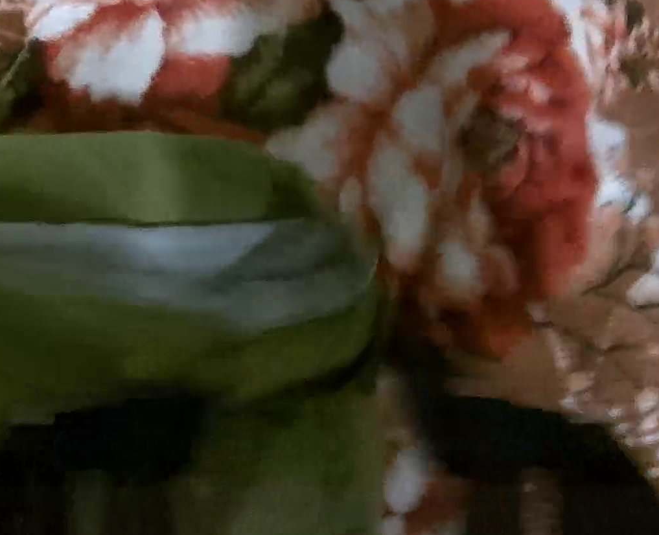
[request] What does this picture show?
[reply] It shows a folded green cloth with a pale grey layer, lying on fabric with a large floral print.
[request] What's the camera's distance to the surface at 334,208? Answer in centimeters. Digits only.
[reply] 11.9
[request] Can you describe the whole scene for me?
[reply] A folded olive-green cloth with a pale grey band in its fold lies on the left side of the view. Beneath and around it is a fabric printed with big red and white flowers on a brownish background. Dark shapes, possibly the gripper's fingers or their shadows, run along the bottom edge.
[request] How far is the surface at 246,223 from me, looking through this camera? Answer in centimeters. Digits only.
[reply] 10.6
[request] Depth of the blanket at 477,120 from the viewer? Answer in centimeters. Digits only.
[reply] 11.4
[request] distance camera the surface at 310,59
Answer in centimeters. Digits only.
[reply] 12.5
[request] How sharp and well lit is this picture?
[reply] Blurry and rather dim.
